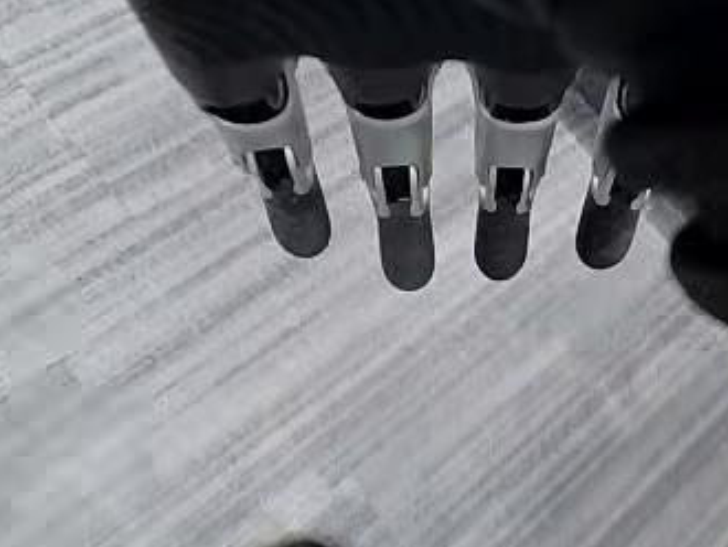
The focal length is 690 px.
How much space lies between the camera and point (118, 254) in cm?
60.7

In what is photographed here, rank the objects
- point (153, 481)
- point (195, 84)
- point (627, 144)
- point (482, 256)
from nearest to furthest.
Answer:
1. point (627, 144)
2. point (195, 84)
3. point (482, 256)
4. point (153, 481)

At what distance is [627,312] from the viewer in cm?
60.4

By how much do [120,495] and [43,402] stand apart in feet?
0.31

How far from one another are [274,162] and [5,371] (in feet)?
1.65

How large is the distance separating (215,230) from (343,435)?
8.17 inches

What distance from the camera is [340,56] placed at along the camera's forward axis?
0.09 meters

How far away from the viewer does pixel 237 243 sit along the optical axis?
61.4 cm

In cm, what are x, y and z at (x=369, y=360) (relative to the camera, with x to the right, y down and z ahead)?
(0.5, 7.4, 57.9)

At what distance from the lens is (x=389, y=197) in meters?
0.17

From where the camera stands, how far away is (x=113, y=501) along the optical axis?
532 mm

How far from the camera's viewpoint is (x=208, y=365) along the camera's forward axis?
1.885 ft

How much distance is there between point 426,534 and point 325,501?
0.278 ft

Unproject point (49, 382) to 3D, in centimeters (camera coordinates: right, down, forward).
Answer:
(-24.2, 8.7, 56.7)

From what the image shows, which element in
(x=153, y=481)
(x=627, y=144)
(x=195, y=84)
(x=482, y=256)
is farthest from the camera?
(x=153, y=481)

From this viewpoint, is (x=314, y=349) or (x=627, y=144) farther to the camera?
(x=314, y=349)

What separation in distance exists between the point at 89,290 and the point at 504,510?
38.2 centimetres

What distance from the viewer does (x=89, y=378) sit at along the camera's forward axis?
0.57 meters

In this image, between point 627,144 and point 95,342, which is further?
point 95,342

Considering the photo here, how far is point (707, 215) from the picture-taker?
65 millimetres

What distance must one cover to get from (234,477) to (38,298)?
0.702 ft

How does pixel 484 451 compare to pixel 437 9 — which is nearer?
pixel 437 9

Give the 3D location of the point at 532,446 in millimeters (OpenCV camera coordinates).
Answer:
(141, 145, 555)
